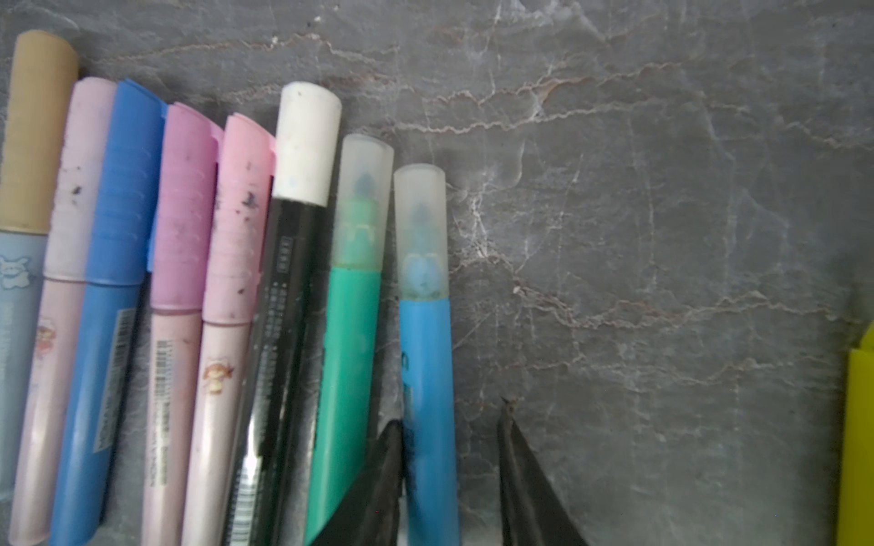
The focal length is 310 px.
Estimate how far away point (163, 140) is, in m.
0.097
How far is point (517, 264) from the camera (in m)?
0.098
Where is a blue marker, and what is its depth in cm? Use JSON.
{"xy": [427, 378], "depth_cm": 8.5}
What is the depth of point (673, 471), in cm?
9.5
